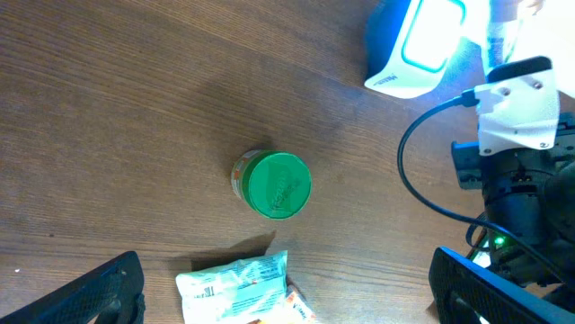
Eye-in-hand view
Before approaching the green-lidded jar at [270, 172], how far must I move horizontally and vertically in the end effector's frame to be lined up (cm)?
left by 1.6, down by 5.8
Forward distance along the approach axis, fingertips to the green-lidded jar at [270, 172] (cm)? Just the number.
17.3
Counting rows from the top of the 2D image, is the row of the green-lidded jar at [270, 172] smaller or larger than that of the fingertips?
smaller
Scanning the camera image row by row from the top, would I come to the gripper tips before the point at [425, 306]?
yes
